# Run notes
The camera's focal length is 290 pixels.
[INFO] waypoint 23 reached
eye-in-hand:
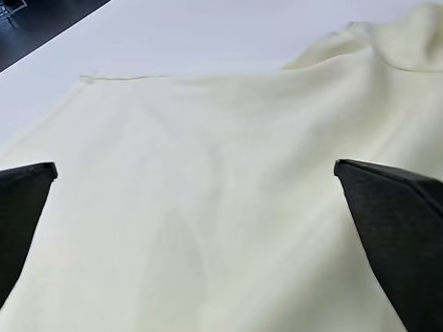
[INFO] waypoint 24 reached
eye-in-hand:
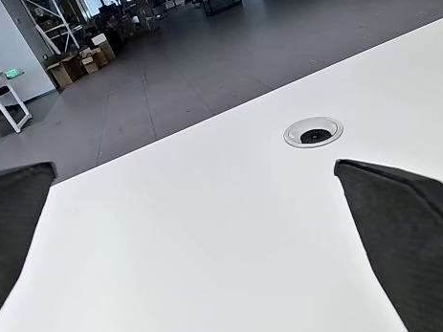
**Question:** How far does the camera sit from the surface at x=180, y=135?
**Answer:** 17.4 in

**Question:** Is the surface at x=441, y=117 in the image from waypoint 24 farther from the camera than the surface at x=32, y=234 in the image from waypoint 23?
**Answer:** yep

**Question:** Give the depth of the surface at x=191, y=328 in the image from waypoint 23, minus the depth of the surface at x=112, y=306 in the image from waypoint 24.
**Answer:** -4.9 in

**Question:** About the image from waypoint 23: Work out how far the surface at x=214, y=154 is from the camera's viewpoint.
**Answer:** 7.2 in

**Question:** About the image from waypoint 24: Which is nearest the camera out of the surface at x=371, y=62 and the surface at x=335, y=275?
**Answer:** the surface at x=335, y=275

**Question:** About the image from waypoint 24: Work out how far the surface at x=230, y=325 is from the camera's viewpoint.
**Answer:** 7.7 in

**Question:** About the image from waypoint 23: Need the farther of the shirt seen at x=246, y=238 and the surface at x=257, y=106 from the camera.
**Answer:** the surface at x=257, y=106

